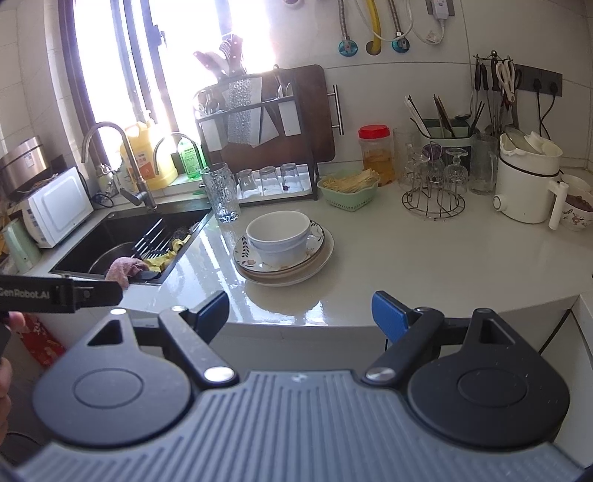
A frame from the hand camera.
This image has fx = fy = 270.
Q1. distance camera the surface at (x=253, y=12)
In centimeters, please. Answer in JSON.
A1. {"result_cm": 65.9}

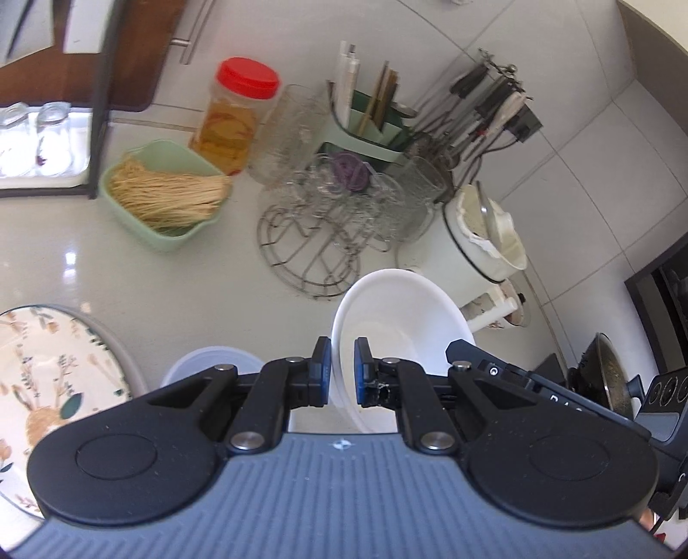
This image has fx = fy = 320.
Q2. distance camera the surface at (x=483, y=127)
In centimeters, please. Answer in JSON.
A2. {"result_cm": 52.3}

